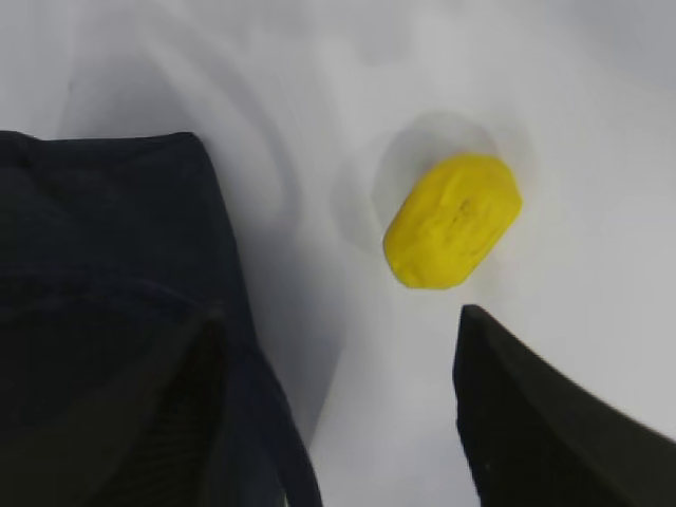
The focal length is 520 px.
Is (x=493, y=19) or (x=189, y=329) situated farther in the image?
(x=493, y=19)

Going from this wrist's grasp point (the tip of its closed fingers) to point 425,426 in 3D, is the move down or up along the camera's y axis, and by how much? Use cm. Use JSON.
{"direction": "down", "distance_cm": 7.5}

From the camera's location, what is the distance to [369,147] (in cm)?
25.9

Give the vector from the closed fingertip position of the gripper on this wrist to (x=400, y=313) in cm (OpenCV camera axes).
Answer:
(3.2, 1.5, 14.5)

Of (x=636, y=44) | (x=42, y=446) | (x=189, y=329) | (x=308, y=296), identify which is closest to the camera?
(x=42, y=446)

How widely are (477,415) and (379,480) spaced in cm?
20.4

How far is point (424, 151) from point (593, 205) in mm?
79

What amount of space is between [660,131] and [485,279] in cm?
9.7

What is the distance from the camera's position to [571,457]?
6.6 cm

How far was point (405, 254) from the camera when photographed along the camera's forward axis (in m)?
0.221

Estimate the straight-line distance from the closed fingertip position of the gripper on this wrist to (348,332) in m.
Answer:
0.158

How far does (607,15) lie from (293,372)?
231mm

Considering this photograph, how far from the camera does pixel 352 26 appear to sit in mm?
254

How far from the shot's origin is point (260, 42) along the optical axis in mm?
271

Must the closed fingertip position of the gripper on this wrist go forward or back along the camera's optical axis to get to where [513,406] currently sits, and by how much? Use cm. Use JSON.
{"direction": "back", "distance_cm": 3.4}

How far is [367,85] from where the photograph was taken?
10.06 inches

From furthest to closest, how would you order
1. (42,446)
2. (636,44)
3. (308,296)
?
(308,296)
(636,44)
(42,446)

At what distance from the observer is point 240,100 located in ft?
0.914

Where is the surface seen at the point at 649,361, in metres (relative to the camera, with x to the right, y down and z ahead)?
(0.138, 0.057, 0.234)

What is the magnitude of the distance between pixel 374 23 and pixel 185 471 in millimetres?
217

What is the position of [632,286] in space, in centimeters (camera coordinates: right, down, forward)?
(12.9, 2.3, 23.1)

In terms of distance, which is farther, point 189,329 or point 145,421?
point 189,329

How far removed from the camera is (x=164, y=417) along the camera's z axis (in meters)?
0.085

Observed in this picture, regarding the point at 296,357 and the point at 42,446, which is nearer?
the point at 42,446

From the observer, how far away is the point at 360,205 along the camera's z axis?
10.44 inches

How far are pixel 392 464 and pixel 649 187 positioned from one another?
0.613 ft

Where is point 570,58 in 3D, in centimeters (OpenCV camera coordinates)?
(10.0, -7.6, 22.7)
